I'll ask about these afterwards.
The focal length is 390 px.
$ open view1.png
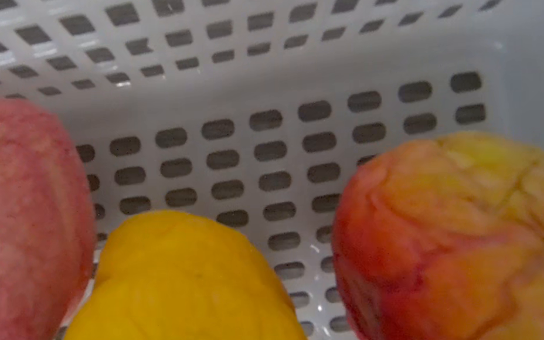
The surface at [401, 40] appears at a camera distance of 0.121 meters.
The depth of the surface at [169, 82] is 0.115 meters.
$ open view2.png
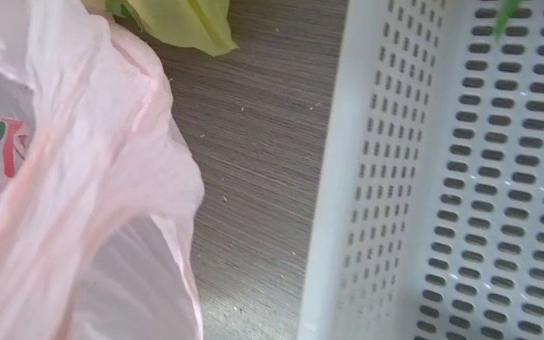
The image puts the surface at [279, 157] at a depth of 0.309 meters.
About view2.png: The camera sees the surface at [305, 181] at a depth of 0.302 meters.
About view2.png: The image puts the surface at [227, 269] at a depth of 0.329 meters.
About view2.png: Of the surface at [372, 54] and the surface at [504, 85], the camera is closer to the surface at [372, 54].
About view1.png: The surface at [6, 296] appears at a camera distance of 0.073 meters.
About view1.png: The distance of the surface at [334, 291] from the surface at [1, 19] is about 0.119 meters.
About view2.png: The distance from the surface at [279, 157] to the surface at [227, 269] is 0.099 meters.
